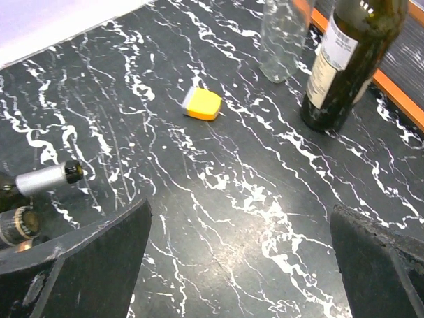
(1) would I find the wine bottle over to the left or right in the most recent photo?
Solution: right
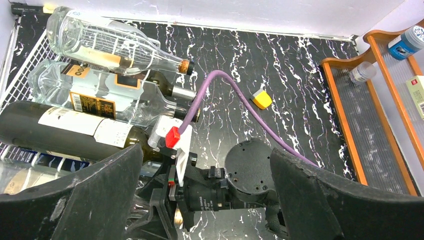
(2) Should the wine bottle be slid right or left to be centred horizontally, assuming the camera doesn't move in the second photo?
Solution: right
